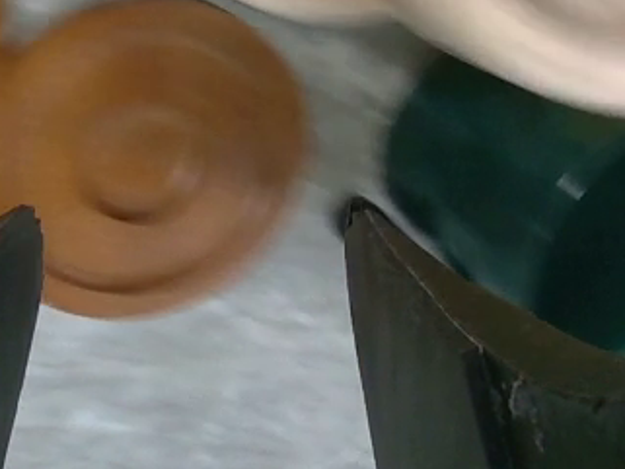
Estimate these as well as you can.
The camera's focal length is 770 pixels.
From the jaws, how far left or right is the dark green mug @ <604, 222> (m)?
0.143 meters to the right
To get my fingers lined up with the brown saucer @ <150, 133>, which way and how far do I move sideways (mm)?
16 millimeters to the left
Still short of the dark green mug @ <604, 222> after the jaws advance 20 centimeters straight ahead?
no
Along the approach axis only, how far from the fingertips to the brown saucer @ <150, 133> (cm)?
~7.1 centimeters
